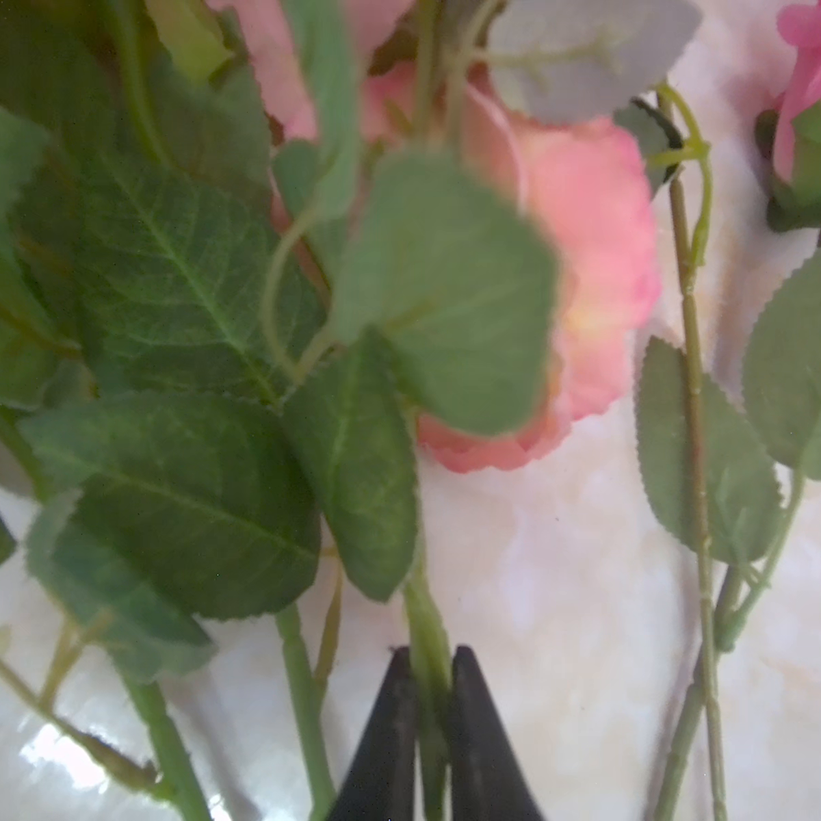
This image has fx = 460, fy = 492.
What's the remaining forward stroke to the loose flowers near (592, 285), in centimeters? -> 0.8 cm
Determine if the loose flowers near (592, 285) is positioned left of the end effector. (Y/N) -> N
